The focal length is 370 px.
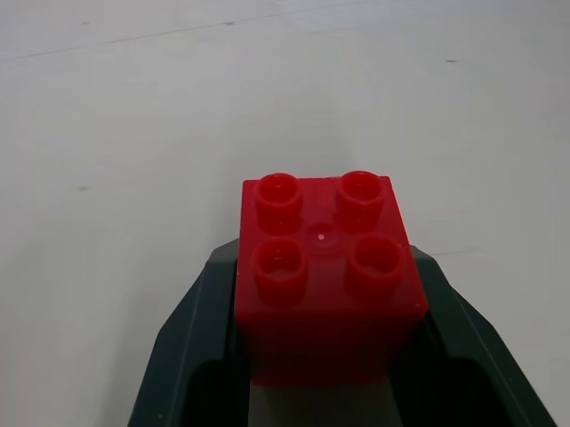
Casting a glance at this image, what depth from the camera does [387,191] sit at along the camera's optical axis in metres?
0.077

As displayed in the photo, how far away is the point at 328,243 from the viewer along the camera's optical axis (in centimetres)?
6.9

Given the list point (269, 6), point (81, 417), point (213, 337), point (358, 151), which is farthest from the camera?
point (269, 6)

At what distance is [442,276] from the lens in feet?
0.233

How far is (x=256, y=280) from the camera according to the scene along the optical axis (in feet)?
0.199

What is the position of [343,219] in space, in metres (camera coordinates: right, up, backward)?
(0.011, -0.001, -0.072)

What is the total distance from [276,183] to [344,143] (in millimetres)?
73

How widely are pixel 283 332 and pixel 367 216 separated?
0.026 m

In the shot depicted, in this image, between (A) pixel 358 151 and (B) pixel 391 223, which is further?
(A) pixel 358 151

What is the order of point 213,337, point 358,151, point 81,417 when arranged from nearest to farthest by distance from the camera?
point 213,337 → point 81,417 → point 358,151

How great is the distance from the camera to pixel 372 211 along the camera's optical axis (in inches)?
2.75

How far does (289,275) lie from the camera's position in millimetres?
60

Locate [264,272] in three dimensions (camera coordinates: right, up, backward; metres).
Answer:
(-0.003, -0.010, -0.063)

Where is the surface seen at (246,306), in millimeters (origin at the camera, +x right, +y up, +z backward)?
(-6, -15, -61)

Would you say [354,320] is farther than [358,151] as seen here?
No

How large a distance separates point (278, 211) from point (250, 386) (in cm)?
3.9

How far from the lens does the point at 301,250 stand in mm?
63

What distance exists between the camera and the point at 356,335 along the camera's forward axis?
6.5cm

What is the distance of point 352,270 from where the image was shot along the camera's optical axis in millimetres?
62

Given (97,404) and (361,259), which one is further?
(97,404)
